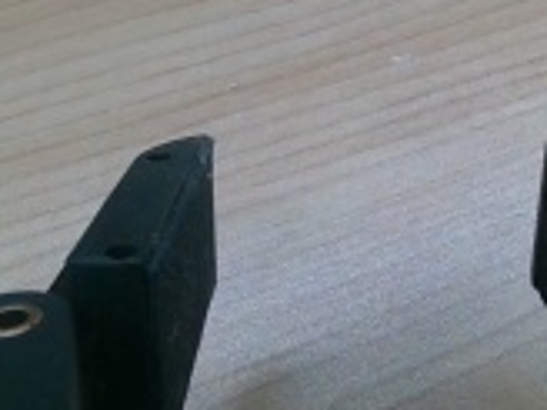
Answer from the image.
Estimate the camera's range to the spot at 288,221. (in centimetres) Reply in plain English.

The spot at 288,221 appears at a camera distance of 22.4 centimetres.

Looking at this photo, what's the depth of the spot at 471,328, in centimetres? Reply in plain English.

The z-distance from the camera to the spot at 471,328 is 20.7 centimetres.

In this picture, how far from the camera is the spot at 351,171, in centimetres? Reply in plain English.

In camera coordinates, the spot at 351,171 has a depth of 23.3 centimetres.

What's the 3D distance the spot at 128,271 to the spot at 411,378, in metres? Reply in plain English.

Straight-line distance, the spot at 128,271 to the spot at 411,378: 0.139 metres.

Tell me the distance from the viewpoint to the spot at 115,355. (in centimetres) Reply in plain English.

The spot at 115,355 lies at roughly 8.1 centimetres from the camera.

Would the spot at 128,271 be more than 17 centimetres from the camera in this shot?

nope

